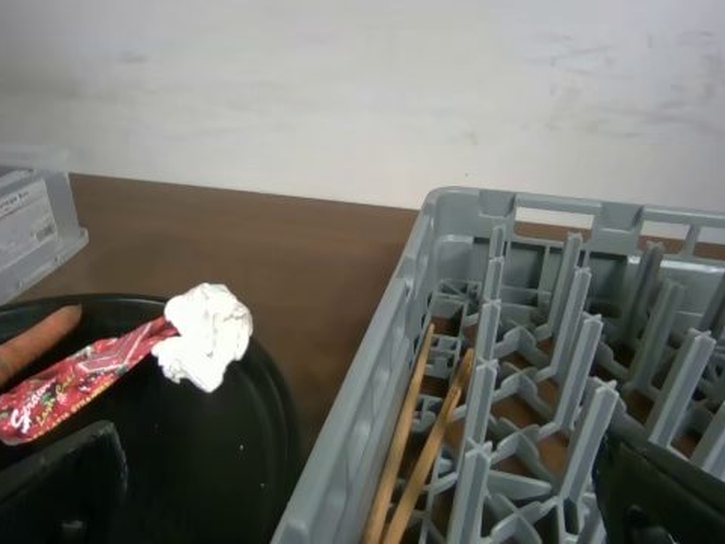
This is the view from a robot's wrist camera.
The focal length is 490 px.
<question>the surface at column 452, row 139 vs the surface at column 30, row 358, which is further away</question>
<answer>The surface at column 452, row 139 is more distant.</answer>
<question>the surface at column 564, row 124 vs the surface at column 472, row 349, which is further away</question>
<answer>The surface at column 564, row 124 is more distant.</answer>
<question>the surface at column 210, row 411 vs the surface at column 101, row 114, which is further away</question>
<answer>The surface at column 101, row 114 is more distant.</answer>
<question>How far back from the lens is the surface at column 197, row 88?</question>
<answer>Depth: 643 millimetres.</answer>
